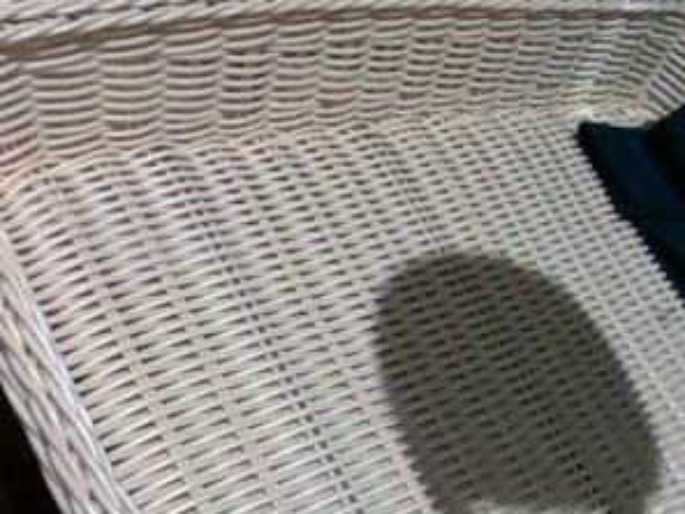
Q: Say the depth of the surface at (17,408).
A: 213 millimeters
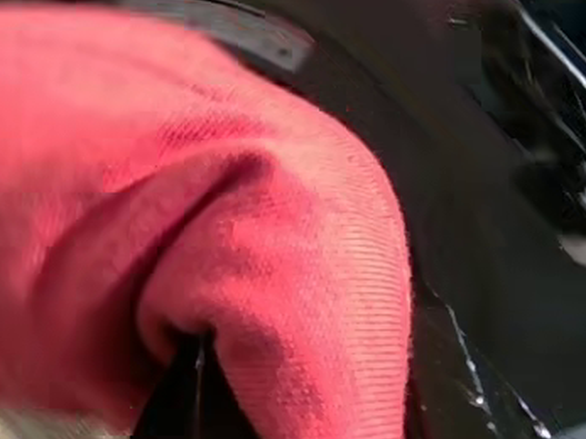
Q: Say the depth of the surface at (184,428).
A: 77 millimeters
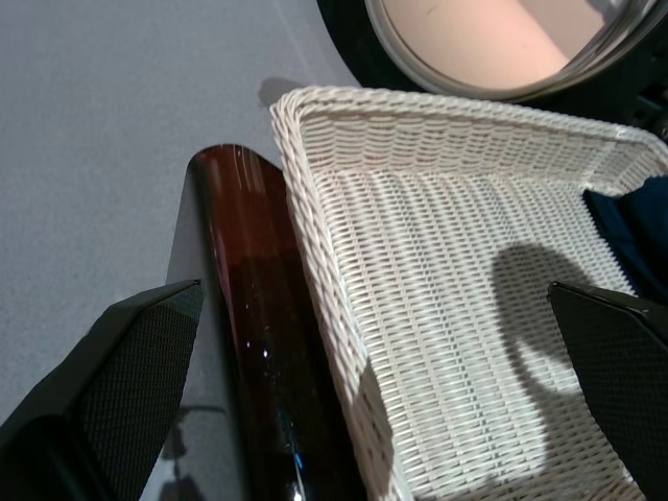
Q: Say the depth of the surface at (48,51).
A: 734 millimeters
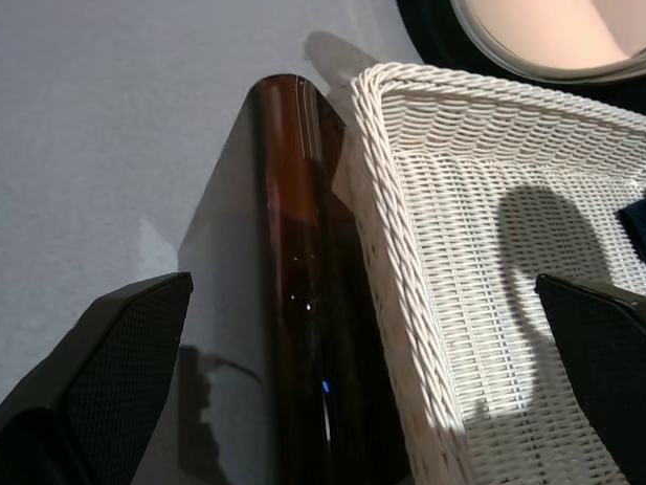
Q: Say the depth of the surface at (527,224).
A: 344 millimeters
